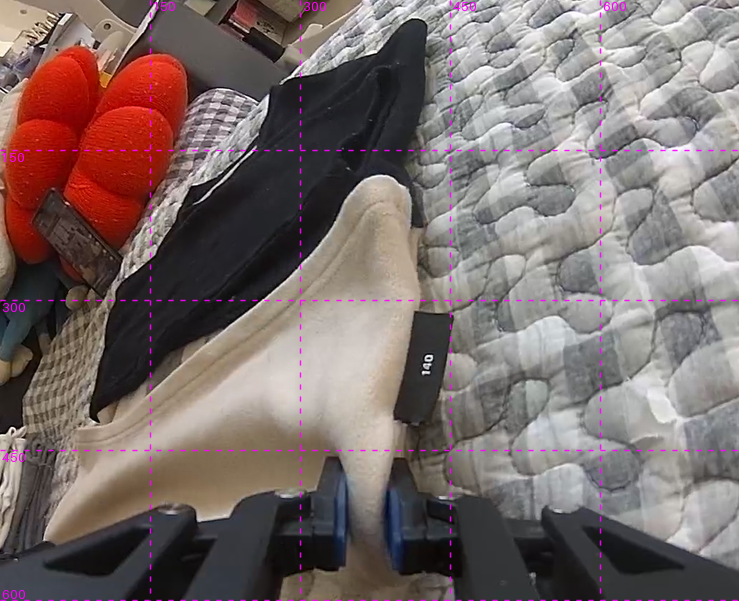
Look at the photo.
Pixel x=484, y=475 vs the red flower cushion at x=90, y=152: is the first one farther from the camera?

no

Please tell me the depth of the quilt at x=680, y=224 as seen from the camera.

The depth is 138 mm.

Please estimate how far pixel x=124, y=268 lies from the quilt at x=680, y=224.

About 617 mm.

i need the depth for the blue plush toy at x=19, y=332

It's 819 mm away.

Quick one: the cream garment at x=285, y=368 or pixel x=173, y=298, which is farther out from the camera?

It's pixel x=173, y=298.

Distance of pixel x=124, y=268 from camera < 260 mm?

no

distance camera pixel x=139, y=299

Its depth is about 472 mm.

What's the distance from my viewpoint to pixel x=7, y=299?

Roughly 836 mm from the viewpoint.

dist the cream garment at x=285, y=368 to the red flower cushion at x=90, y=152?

Close to 612 mm.

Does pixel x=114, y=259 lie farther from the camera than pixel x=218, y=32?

no

